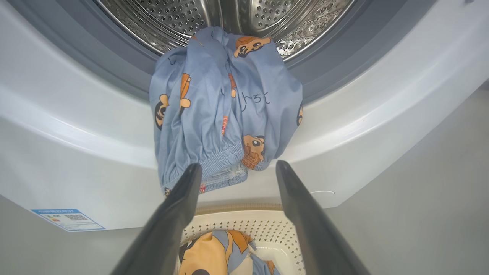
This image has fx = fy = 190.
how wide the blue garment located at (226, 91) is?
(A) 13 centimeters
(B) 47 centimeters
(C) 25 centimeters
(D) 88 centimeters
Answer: A
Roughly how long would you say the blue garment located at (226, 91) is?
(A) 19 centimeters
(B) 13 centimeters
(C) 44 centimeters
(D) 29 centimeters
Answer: A
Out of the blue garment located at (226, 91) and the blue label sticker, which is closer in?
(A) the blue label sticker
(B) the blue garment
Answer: B
